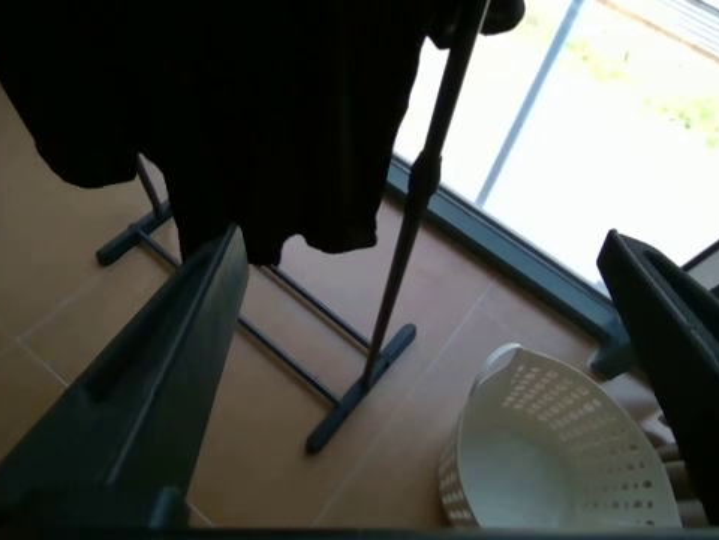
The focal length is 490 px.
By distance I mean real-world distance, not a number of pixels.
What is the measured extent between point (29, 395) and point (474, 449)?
102.0 cm

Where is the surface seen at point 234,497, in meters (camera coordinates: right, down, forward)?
(-0.271, 0.497, 1.067)

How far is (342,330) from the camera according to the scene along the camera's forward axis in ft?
4.26

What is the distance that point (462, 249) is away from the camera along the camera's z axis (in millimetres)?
1476

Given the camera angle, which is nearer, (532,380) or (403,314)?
(532,380)

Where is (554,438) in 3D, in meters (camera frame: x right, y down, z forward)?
(0.461, 0.397, 1.105)

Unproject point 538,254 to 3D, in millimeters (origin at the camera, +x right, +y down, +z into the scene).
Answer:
(544, -47, 1432)

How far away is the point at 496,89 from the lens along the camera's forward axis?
4.226ft

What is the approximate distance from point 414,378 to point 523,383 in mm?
323

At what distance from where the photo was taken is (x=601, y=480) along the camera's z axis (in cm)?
100.1

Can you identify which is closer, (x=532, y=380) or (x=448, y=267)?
(x=532, y=380)

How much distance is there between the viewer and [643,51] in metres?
0.99

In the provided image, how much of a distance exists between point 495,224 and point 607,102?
475mm

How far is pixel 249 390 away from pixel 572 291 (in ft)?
3.09

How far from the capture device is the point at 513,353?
87.3cm

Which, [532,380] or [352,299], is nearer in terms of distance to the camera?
[532,380]

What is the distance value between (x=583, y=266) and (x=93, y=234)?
141.1 cm

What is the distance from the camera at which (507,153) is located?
138.3 cm

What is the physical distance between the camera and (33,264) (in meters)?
1.28

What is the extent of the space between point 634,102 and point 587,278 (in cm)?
54.0

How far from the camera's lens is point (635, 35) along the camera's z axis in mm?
985
